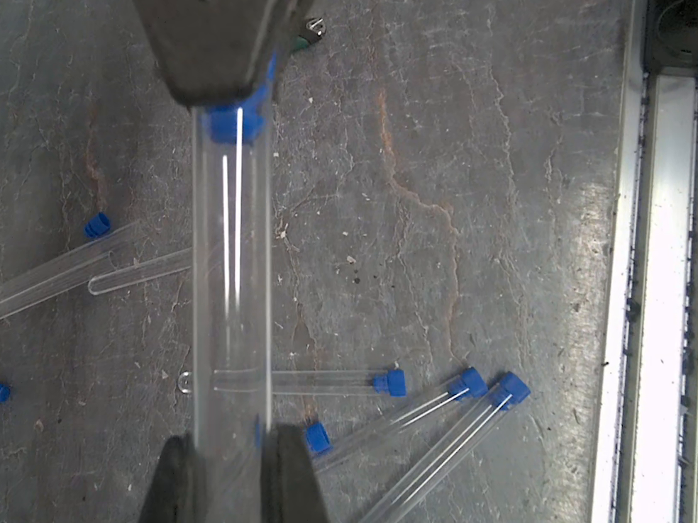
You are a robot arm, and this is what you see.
[request] How much distance separates the camera from the spot at (x=416, y=115)?
[reply] Approx. 38.6 centimetres
[request] depth of the spot at (x=18, y=18)
[reply] Approx. 42.4 centimetres
[request] Estimate how far from the lens the spot at (x=138, y=275) is.
[reply] Approx. 36.7 centimetres
[request] Tell me how far into the scene the spot at (x=505, y=219) sits, measured from the camera.
[reply] Approx. 36.9 centimetres
[request] Please report the distance between the lens and the spot at (x=482, y=75).
[reply] Approx. 39.1 centimetres
